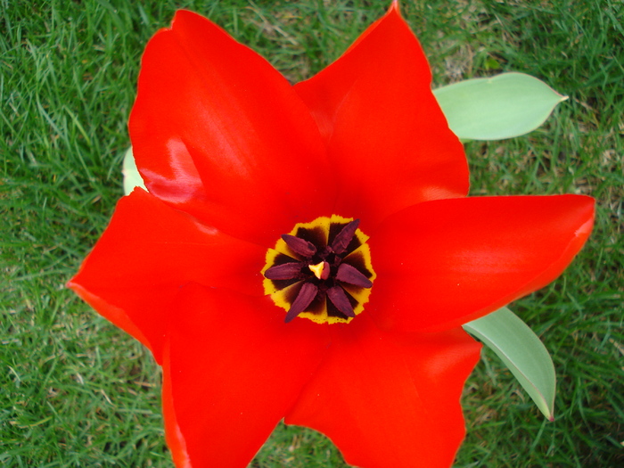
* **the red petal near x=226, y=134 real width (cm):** 5
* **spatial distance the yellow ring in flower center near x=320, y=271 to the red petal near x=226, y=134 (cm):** 4
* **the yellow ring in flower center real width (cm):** 3
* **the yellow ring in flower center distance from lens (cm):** 24
